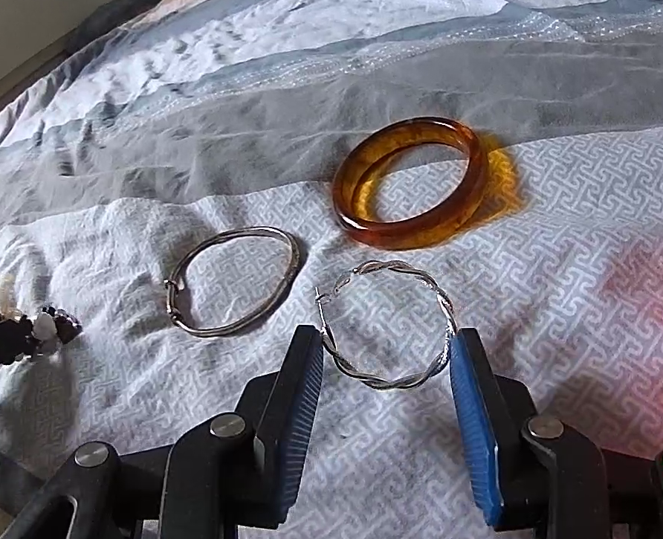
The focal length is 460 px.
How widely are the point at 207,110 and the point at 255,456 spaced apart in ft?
1.149

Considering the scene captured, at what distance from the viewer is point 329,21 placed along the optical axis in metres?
0.494

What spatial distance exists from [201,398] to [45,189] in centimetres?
34.2

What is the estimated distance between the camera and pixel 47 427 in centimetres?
17.1

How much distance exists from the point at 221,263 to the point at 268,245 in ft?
0.080

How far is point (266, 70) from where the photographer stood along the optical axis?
41.0 centimetres

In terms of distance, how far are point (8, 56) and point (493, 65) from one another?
187.4cm

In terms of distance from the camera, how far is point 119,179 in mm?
306

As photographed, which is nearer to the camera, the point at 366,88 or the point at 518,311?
the point at 518,311

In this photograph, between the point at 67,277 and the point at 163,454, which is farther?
the point at 67,277

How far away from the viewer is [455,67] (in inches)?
11.07

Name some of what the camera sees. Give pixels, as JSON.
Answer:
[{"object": "twisted silver hoop", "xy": [389, 321]}, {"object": "amber bangle", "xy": [414, 181]}, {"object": "plain silver bangle", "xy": [233, 280]}]

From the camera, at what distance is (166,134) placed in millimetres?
351

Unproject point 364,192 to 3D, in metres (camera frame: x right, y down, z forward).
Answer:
(0.016, -0.037, 0.217)

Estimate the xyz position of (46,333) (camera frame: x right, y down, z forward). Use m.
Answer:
(-0.153, 0.037, 0.209)

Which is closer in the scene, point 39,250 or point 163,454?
point 163,454

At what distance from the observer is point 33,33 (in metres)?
1.406

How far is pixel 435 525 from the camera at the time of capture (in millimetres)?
104
